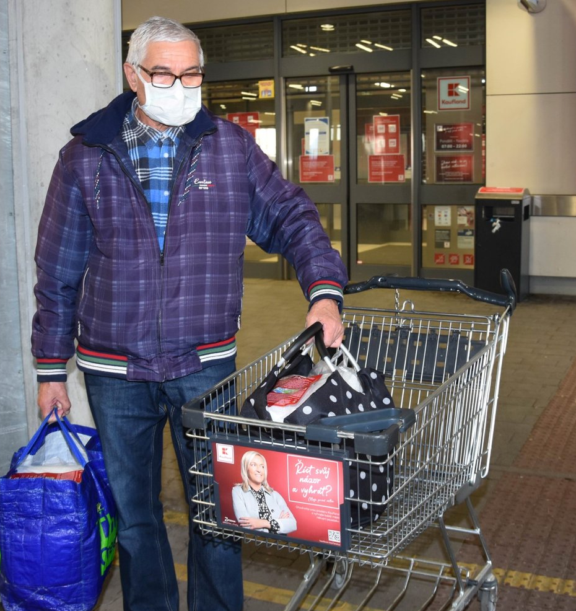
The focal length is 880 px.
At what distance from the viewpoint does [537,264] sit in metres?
10.5

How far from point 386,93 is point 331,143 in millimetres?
1010

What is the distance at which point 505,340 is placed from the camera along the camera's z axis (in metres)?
3.12

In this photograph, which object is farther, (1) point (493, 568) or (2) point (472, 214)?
(2) point (472, 214)

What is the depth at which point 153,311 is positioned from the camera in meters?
2.77

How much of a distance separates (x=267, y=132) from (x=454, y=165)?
279 cm

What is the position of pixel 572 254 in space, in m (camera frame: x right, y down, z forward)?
(3.33, -0.60, 10.30)

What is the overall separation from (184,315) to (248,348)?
534 cm

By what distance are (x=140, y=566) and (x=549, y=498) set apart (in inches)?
98.7

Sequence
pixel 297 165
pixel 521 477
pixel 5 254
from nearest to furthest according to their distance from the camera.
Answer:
1. pixel 5 254
2. pixel 521 477
3. pixel 297 165

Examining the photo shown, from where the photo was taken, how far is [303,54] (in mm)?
12028

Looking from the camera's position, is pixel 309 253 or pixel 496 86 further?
pixel 496 86

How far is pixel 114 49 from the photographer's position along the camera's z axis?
392cm

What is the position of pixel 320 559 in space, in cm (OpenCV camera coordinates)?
(12, 96, 334)

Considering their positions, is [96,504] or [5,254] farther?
[5,254]

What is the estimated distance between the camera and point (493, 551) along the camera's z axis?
4055 millimetres

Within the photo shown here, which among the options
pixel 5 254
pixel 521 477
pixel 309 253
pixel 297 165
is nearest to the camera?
pixel 309 253

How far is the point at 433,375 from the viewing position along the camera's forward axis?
10.3 feet

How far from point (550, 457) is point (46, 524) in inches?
136

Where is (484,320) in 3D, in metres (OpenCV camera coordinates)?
(0.75, 0.06, 3.37)

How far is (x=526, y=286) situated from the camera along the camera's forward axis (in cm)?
1057

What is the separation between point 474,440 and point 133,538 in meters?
1.21

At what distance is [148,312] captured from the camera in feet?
9.08
